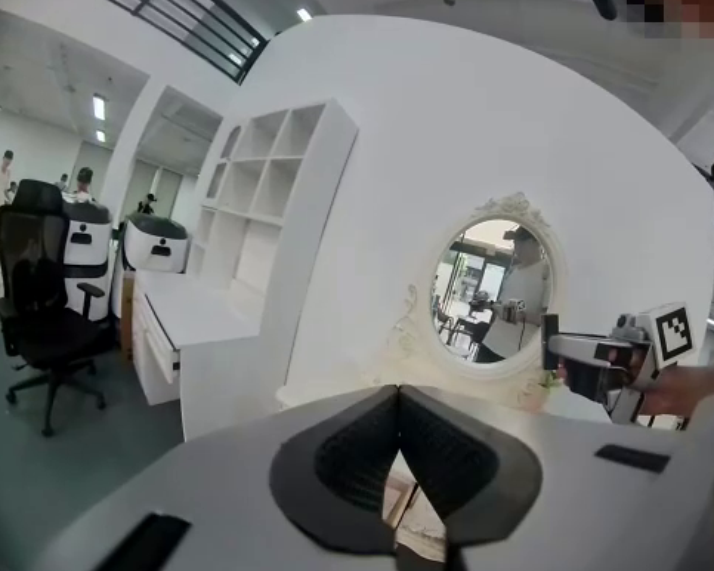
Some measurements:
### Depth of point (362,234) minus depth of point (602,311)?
Depth-wise, point (362,234) exceeds point (602,311) by 21.0 inches.

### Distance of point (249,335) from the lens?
From where the picture was taken, point (249,335) is about 38.2 inches away.

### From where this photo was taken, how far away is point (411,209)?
The picture puts point (411,209) at a depth of 35.4 inches.

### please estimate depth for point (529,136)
The camera sees point (529,136) at a depth of 24.8 inches.

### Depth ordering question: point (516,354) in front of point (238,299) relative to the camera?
Yes

